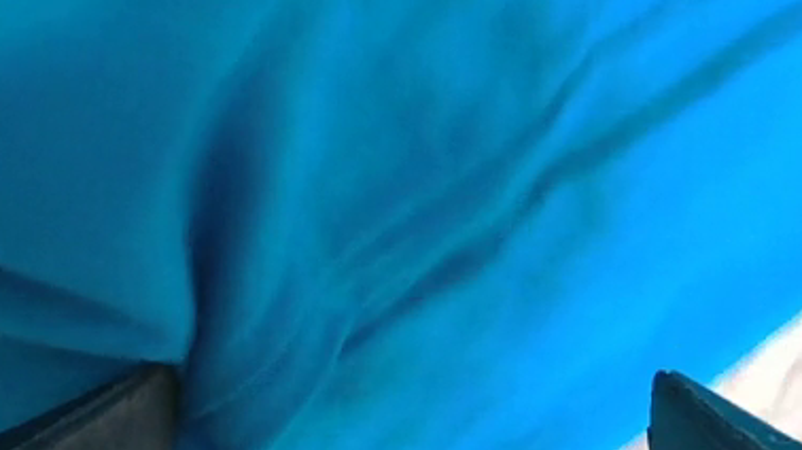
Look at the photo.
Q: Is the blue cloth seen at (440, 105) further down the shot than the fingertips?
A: No.
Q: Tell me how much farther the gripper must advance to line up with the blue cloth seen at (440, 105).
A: 3.7 centimetres ahead.
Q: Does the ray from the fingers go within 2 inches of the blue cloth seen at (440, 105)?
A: Yes
